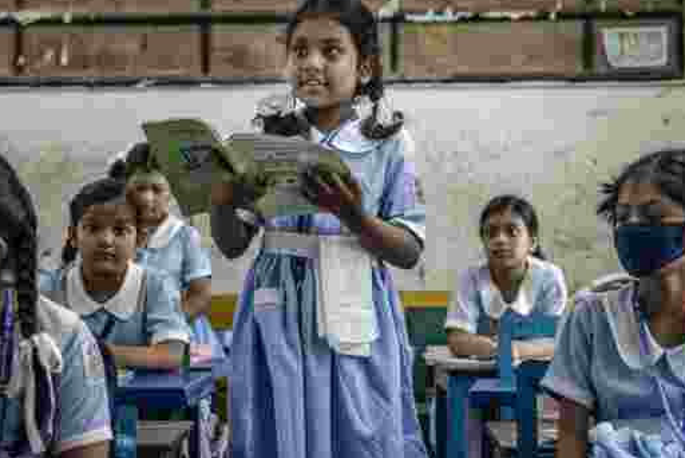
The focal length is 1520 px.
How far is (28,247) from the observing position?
7.44 feet

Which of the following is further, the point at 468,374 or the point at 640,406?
the point at 468,374

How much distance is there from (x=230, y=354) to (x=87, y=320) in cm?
109

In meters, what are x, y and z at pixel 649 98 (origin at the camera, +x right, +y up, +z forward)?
(1.28, 0.54, 6.50)

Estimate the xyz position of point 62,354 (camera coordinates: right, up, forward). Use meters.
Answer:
(-0.42, -0.19, 2.26)

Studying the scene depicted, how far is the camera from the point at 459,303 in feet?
18.5

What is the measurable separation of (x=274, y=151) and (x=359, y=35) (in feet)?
1.28

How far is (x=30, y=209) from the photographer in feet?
7.49

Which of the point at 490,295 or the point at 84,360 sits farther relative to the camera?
the point at 490,295

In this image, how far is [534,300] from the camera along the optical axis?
5.65 metres

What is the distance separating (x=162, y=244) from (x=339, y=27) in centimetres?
223

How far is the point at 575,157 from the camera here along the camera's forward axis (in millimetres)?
6496

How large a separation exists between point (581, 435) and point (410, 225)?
73cm

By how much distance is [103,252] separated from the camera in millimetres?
4158

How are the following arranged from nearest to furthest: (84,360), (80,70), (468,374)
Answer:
(84,360) < (468,374) < (80,70)

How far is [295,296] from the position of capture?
10.6ft

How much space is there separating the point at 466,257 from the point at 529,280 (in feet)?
2.74

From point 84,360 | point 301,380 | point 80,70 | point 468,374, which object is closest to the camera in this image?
point 84,360

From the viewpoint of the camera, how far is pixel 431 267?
21.3 ft

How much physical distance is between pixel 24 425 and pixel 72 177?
14.1 ft

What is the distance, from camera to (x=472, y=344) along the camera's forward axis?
17.5 feet

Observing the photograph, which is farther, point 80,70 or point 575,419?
point 80,70

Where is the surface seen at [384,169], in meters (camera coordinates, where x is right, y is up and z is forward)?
(0.09, 0.13, 3.27)
